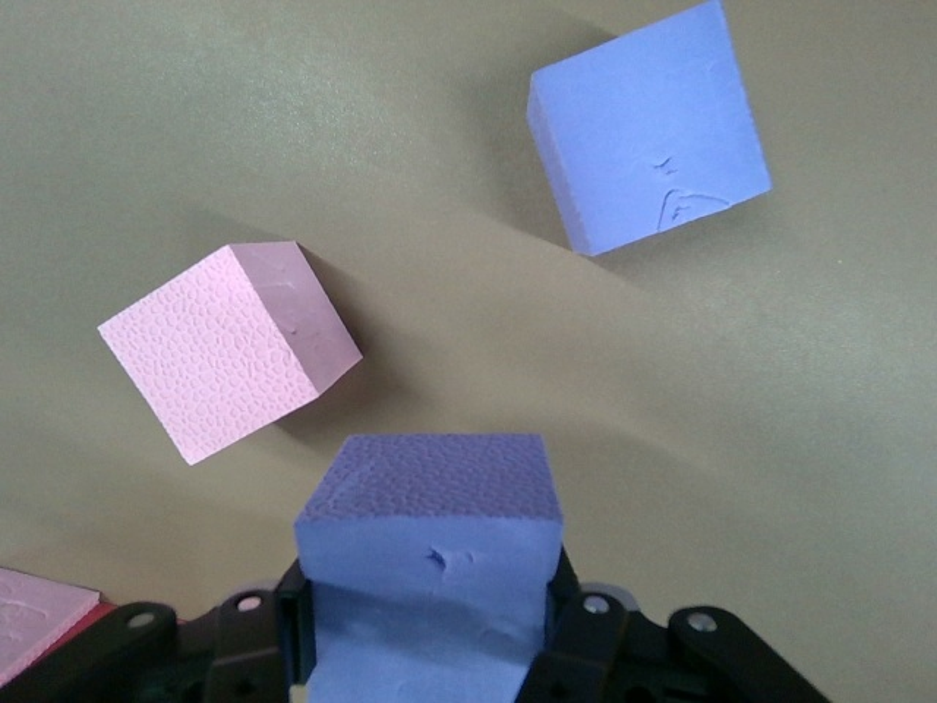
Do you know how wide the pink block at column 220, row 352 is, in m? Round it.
It's about 0.08 meters across.
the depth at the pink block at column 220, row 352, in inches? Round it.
8 inches or so.
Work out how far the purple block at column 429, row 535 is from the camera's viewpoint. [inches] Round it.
I'd estimate 5 inches.
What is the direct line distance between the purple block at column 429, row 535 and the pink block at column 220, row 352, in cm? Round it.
Close to 12 centimeters.
